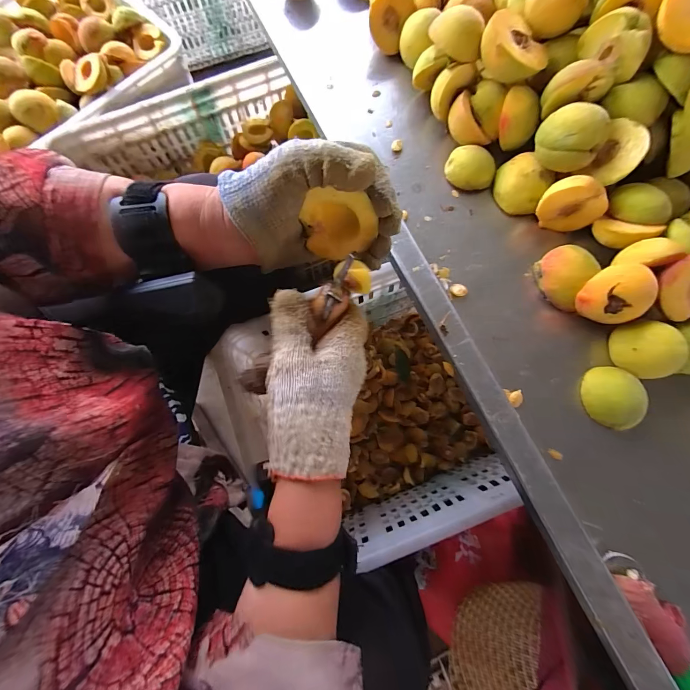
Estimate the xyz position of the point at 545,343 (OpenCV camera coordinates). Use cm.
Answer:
(20.8, -0.2, 35.9)

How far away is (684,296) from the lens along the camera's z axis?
1.061ft

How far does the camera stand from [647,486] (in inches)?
12.62

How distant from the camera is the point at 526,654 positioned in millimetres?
366

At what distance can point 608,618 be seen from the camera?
25.0 centimetres

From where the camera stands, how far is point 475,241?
386 millimetres

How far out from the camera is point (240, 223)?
0.219 m

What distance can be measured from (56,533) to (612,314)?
43.6 cm

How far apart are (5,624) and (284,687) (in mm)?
130

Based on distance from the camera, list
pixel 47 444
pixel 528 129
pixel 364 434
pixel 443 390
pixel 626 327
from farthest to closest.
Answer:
pixel 443 390 > pixel 364 434 > pixel 528 129 > pixel 626 327 > pixel 47 444

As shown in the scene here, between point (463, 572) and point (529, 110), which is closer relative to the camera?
point (529, 110)

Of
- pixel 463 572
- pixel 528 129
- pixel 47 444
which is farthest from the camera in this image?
pixel 463 572

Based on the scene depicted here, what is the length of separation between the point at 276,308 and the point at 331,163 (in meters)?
0.094

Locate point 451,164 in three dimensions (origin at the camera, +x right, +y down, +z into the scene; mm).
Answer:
(121, -206, 396)

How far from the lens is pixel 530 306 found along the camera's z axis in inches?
14.49

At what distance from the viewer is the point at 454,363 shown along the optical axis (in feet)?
0.981

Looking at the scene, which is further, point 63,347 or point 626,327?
point 626,327

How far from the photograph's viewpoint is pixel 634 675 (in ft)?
0.797

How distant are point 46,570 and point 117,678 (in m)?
0.078

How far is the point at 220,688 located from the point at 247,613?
0.035 m

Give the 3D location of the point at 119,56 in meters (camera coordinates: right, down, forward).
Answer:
(-0.404, -0.518, 0.621)

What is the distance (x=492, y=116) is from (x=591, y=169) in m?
0.119

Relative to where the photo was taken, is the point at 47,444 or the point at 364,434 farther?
the point at 364,434
